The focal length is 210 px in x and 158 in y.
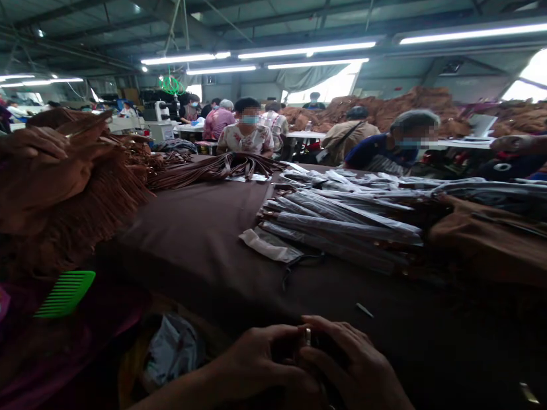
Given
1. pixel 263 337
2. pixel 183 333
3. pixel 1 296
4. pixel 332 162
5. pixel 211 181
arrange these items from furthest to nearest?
pixel 332 162, pixel 211 181, pixel 183 333, pixel 1 296, pixel 263 337

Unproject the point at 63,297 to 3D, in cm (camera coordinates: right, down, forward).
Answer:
(-41.8, 24.9, 34.2)

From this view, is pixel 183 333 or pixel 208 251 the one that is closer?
pixel 208 251

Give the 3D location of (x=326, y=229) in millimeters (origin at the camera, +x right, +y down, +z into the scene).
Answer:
(126, 81, 578)

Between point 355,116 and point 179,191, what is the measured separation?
2.097m

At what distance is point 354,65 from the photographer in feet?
25.328

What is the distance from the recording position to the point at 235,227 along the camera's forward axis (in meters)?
0.587

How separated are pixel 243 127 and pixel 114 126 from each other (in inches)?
213.71

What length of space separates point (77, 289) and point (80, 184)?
0.294 metres

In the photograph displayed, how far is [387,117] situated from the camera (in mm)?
3092

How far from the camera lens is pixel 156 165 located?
0.943m

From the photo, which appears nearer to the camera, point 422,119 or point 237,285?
point 237,285

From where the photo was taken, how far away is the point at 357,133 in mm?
2253

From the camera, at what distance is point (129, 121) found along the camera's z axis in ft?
15.486

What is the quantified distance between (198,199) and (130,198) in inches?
13.92

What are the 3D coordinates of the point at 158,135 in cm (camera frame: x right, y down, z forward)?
(-166.9, -135.4, 264.3)

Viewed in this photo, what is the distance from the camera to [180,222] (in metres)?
0.564

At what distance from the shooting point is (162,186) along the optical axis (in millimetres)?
781

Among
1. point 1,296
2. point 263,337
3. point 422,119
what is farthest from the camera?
point 422,119

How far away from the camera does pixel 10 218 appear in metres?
0.240

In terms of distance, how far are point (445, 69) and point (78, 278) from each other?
10.270 m

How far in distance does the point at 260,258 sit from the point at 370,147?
4.494 feet
